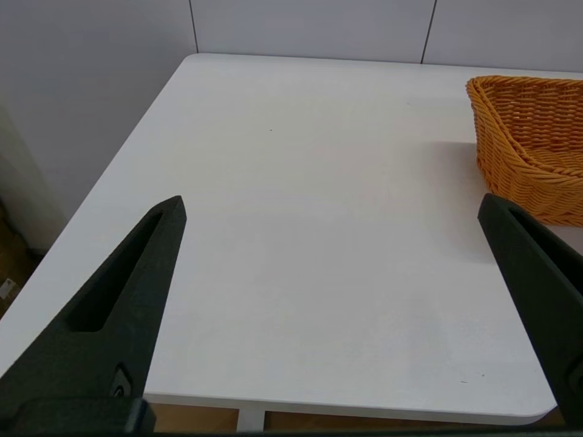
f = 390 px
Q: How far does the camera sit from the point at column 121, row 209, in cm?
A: I'd say 39.9 centimetres.
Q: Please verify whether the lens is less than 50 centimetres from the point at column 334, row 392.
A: yes
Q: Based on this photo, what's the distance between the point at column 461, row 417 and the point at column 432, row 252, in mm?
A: About 149 millimetres, straight-line.
